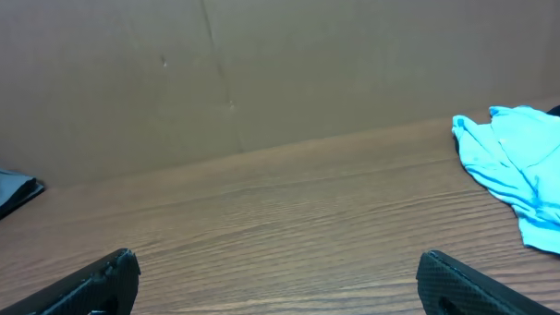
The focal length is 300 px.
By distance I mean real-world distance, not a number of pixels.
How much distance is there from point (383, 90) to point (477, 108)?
19.6 cm

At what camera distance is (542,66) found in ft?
1.837

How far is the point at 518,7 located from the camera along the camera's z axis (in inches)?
20.26

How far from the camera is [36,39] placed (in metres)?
0.535

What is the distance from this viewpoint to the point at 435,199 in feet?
1.256

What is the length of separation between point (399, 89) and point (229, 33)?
33.7 centimetres

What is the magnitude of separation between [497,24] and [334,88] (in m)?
0.301

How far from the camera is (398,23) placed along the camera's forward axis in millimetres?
526

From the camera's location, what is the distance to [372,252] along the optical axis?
0.329 metres

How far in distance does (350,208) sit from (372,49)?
1.017 ft

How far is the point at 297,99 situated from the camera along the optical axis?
23.18 inches

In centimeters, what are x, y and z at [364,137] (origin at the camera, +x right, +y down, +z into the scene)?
(16.6, -4.0, 59.0)

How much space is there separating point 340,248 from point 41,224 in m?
0.542

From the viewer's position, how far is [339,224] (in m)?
0.381

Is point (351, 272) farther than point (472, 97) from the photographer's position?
No

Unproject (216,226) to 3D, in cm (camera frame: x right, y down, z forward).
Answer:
(-9.0, 9.9, 42.7)

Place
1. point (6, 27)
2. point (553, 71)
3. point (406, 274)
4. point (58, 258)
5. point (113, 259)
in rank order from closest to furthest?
point (113, 259) → point (406, 274) → point (58, 258) → point (6, 27) → point (553, 71)

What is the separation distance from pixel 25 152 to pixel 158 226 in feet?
1.418

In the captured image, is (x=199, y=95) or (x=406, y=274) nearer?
(x=406, y=274)

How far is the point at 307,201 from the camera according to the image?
438mm

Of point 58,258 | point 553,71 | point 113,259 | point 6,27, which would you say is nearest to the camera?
point 113,259

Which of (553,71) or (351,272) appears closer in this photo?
(351,272)

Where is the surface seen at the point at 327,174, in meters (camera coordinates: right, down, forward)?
(0.078, 0.027, 0.493)
